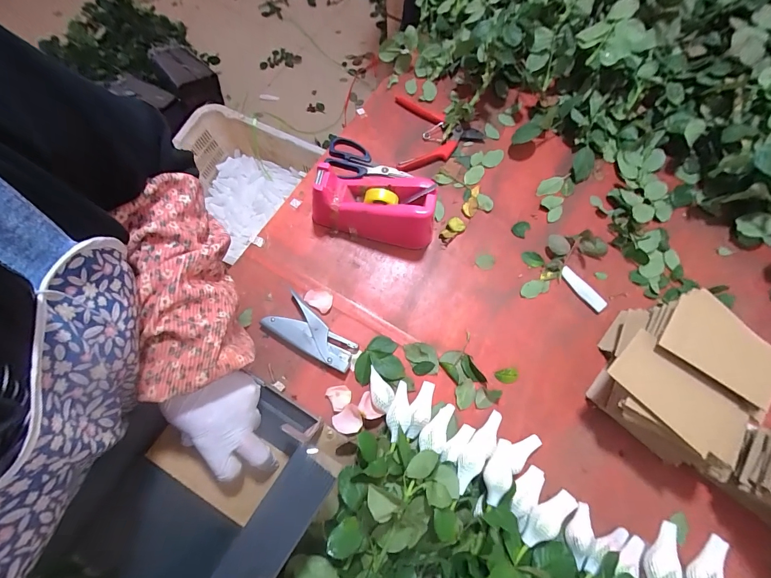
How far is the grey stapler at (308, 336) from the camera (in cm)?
54.2
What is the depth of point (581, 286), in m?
0.573
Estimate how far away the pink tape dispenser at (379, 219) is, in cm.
56.7
